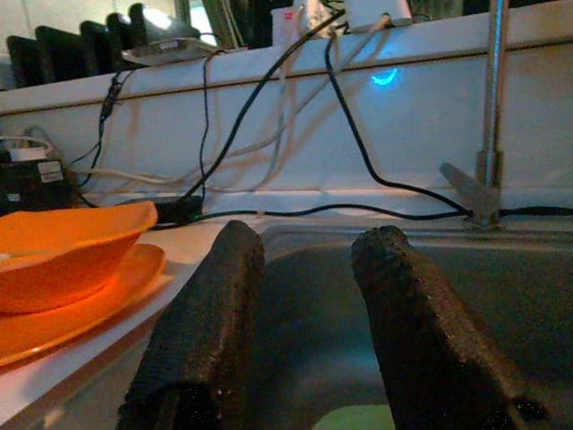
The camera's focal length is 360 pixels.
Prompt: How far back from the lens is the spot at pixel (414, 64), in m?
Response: About 0.43 metres from the camera.

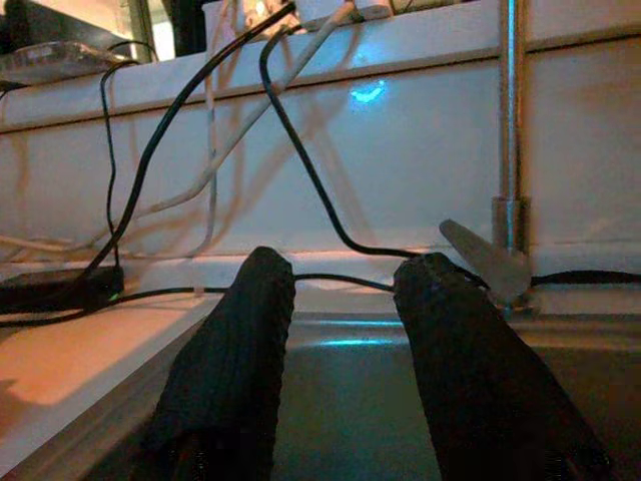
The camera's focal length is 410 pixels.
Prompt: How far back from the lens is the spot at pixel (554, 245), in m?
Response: About 0.35 metres from the camera.

